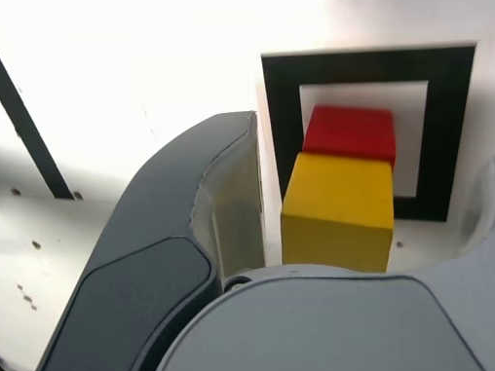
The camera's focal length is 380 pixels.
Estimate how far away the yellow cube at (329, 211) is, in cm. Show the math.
True span ≈ 3.9 cm
Edge pixels: (283, 207), (392, 218)
Apparent span = sqrt((392 - 283)^2 + (218 - 207)^2) = 110 px
Depth = focal length * true span / apparent span = 380 * 3.9 / 110 = 13.5 cm
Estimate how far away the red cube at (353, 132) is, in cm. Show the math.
True span ≈ 3.9 cm
Edge pixels: (309, 125), (395, 139)
Apparent span = sqrt((395 - 309)^2 + (139 - 125)^2) = 87 px
Depth = focal length * true span / apparent span = 380 * 3.9 / 87 = 17.0 cm
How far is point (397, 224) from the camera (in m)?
0.23
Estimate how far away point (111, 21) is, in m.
0.20
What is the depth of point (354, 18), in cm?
17.1
